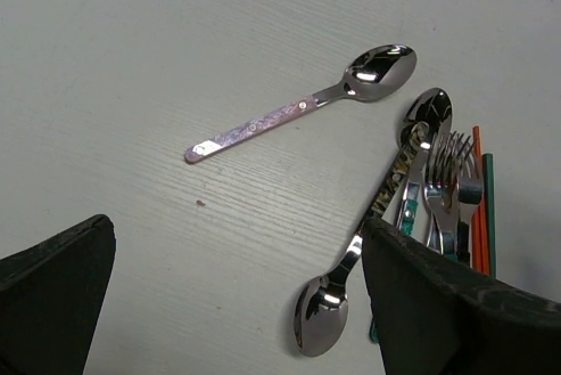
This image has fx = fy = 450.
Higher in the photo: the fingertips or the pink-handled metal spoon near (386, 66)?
The pink-handled metal spoon near (386, 66).
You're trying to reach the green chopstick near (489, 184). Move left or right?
Right.
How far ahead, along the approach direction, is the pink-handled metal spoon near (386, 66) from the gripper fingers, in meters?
0.218 meters.
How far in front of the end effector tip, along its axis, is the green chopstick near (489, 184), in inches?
6.2 inches.
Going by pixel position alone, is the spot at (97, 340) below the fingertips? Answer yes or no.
Yes.
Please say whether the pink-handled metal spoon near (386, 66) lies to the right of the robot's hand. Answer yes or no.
Yes.
